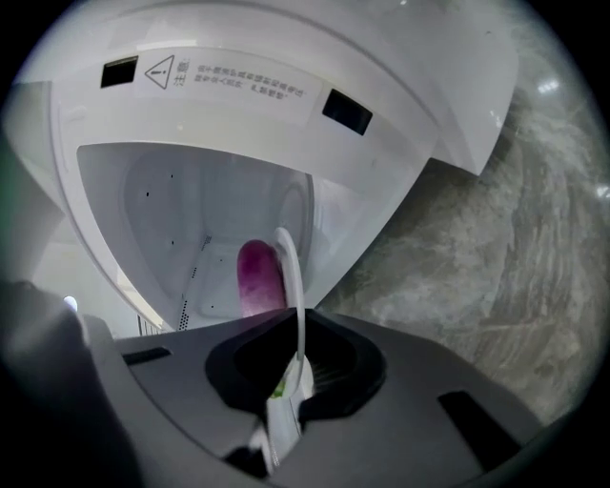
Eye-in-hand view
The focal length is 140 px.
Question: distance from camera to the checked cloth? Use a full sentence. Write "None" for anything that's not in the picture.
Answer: None

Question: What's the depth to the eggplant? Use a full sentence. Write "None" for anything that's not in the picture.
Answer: The range from the camera to the eggplant is 13.3 cm.

